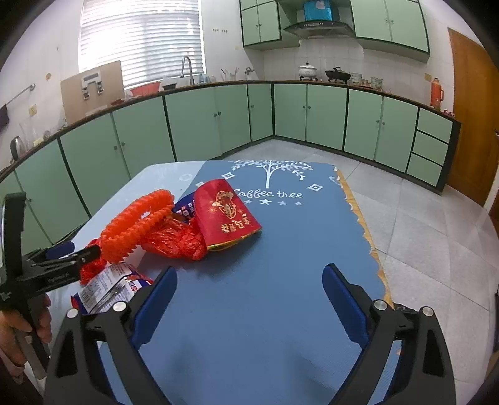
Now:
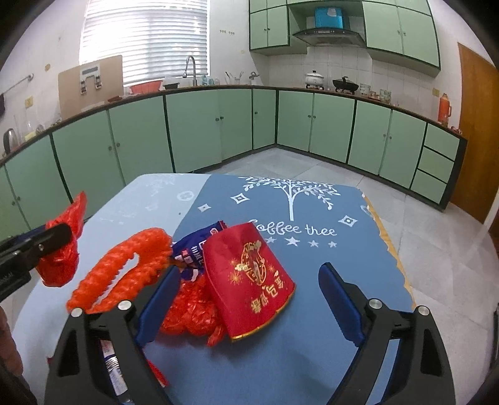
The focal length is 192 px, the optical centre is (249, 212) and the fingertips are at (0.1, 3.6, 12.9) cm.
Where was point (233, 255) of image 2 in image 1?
[211, 197]
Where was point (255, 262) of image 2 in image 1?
[227, 204]
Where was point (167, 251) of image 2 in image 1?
[170, 205]
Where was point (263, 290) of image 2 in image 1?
[232, 222]
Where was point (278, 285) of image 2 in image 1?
[245, 222]
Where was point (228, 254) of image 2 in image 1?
[208, 197]
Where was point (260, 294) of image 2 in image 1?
[230, 223]
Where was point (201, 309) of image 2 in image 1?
[191, 237]
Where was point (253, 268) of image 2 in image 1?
[225, 206]
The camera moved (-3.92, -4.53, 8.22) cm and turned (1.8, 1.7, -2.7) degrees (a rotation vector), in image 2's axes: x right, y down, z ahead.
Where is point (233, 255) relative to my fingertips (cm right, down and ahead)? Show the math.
Match in image 1: (211, 197)
Lens distortion: small
With the camera's turn undone = (211, 197) rotated by (-1.8, -1.7, 2.7) degrees = (206, 201)
Parallax in y = 201 - 255 = -54 px
Pixels from centre = 201 - 212 = -11 px
Depth = (focal length * move down - pixels from centre * move ahead) / parallax = (192 * (-4.53) - (-11) * 8.22) / (-54) = (-869.76 - (-90.42)) / (-54) = -779.34 / (-54) = 14.4 cm
Right of the camera = (x - centre x) * depth / focal length = (233 - 249) * 14.4 / 192 = -1.2 cm
Down from the camera = (y - centre y) * depth / focal length = (255 - 212) * 14.4 / 192 = 3.2 cm
From the fingertips = (right, down, depth) - fingertips = (-1.2, 3.2, 14.4) - (0.1, 3.6, 12.9) = (-1.3, -0.4, 1.5) cm
Between the fingers? no
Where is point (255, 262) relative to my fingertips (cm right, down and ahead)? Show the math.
Match in image 1: (227, 204)
Lens distortion: small
With the camera's turn undone = (227, 204) rotated by (-1.8, -1.7, 2.7) degrees = (221, 209)
Parallax in y = 209 - 262 = -53 px
Pixels from centre = 209 - 212 = -3 px
Depth = (focal length * move down - pixels from centre * move ahead) / parallax = (192 * (-4.53) - (-3) * 8.22) / (-53) = (-869.76 - (-24.66)) / (-53) = -845.1 / (-53) = 15.9 cm
Right of the camera = (x - centre x) * depth / focal length = (255 - 249) * 15.9 / 192 = 0.5 cm
Down from the camera = (y - centre y) * depth / focal length = (262 - 212) * 15.9 / 192 = 4.1 cm
From the fingertips = (right, down, depth) - fingertips = (0.5, 4.1, 15.9) - (0.1, 3.6, 12.9) = (0.4, 0.5, 3.0) cm
Between the fingers? no
